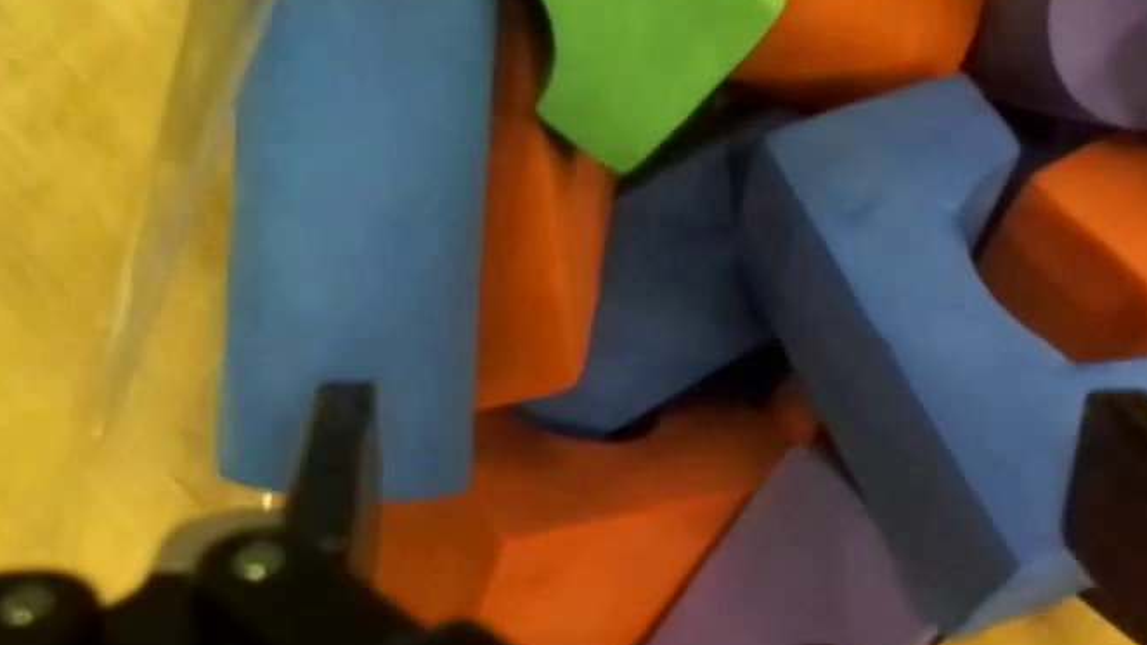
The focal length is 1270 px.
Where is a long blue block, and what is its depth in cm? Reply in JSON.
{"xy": [366, 94], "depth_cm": 18.3}
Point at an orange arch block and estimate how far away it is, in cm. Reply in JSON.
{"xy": [1113, 267], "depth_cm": 20.1}
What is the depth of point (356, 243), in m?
0.183
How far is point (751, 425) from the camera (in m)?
0.245
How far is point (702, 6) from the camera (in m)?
0.183
